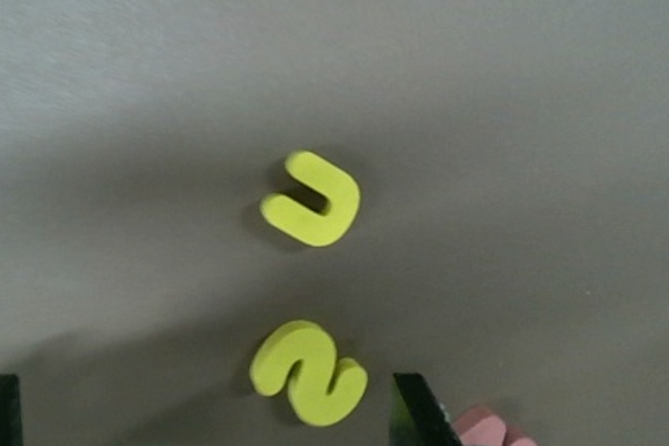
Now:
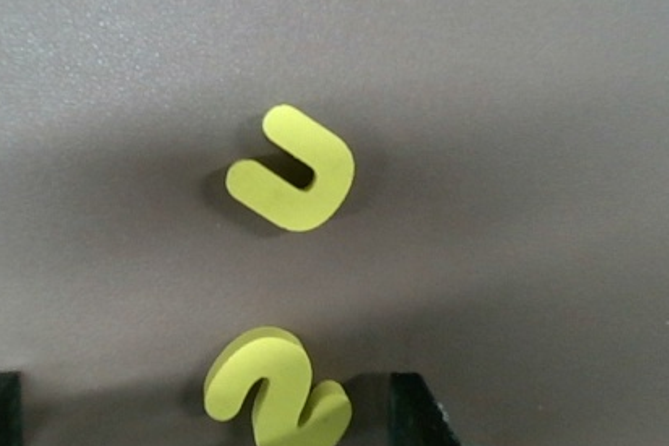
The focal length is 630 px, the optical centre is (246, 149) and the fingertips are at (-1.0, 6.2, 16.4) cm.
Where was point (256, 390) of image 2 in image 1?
[293, 369]
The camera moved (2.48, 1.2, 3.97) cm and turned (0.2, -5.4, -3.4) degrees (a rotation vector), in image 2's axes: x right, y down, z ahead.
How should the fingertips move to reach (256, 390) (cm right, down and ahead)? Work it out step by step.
Same point in image 1: (293, 369)
Lens distortion: small
With the camera's turn undone = (293, 369) rotated by (-0.2, 5.4, 3.4) degrees = (340, 378)
Disparity in x = 340 - 256 = 84 px
Pixels from centre = 340 - 246 = 94 px
Depth = (focal length * move right - pixels from centre * move ahead) / disparity = (630 * 2.48 - 94 * 3.97) / 84 = (1562.4 - 373.18) / 84 = 1189.22 / 84 = 14.2 cm
Right of the camera = (x - centre x) * depth / focal length = (256 - 246) * 14.2 / 630 = 0.2 cm
Down from the camera = (y - centre y) * depth / focal length = (390 - 149) * 14.2 / 630 = 5.4 cm
From the fingertips = (right, down, depth) - fingertips = (0.2, 5.4, 14.2) - (-1.0, 6.2, 16.4) = (1.2, -0.8, -2.2) cm
Is that point where the fingertips would close? yes
